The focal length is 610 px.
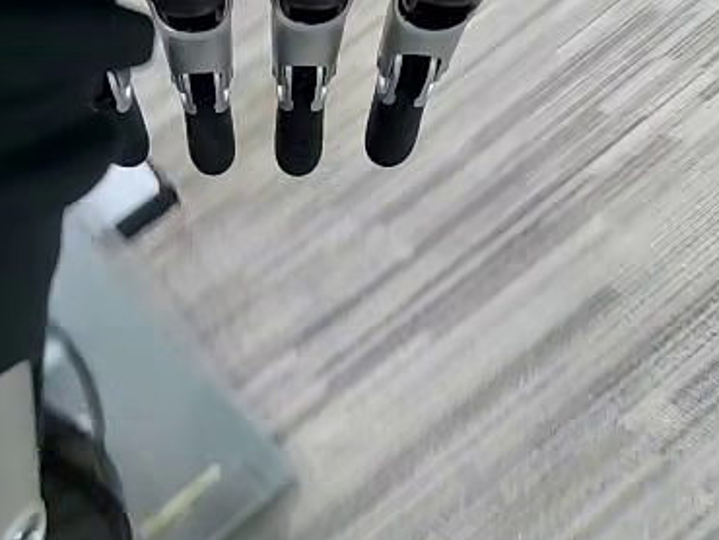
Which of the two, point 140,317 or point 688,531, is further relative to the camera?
point 688,531

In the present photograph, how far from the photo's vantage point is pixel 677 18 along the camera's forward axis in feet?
3.190

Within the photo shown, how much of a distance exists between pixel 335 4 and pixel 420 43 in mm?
26

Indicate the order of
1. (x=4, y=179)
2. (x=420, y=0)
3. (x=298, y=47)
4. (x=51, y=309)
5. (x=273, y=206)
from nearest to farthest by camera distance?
1. (x=4, y=179)
2. (x=420, y=0)
3. (x=298, y=47)
4. (x=51, y=309)
5. (x=273, y=206)

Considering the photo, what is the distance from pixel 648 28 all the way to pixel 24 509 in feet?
3.488

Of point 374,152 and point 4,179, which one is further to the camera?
point 374,152

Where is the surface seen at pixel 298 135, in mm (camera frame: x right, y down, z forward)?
(-20, -43, 199)

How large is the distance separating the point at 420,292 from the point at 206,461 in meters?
0.360

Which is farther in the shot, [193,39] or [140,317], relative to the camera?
[140,317]

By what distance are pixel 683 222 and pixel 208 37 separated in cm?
71.8

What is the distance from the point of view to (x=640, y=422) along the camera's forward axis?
62.2cm

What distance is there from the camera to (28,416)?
0.237 ft

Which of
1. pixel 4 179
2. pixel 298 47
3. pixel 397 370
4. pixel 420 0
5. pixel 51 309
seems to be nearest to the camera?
pixel 4 179

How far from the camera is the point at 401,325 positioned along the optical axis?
2.435ft

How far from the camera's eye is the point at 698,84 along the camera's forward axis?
2.900 ft

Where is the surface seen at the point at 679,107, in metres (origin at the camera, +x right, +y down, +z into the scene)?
(0.385, -0.196, 0.865)

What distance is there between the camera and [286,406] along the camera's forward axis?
0.698 meters

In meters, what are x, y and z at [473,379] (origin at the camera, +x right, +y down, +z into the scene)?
(0.119, 0.118, 0.681)

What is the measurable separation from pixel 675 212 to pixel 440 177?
273mm

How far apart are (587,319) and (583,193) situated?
0.602ft

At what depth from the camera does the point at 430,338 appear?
2.371 ft

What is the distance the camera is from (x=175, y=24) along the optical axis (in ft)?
0.451

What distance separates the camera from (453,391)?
26.61 inches
